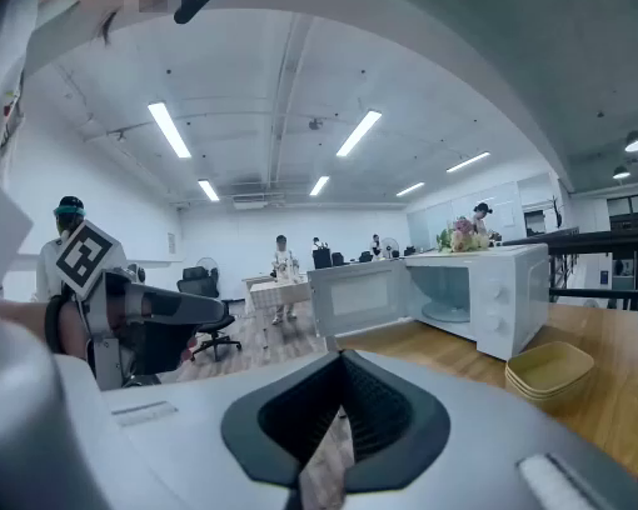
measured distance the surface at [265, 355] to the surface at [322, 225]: 423cm
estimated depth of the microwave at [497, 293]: 27cm
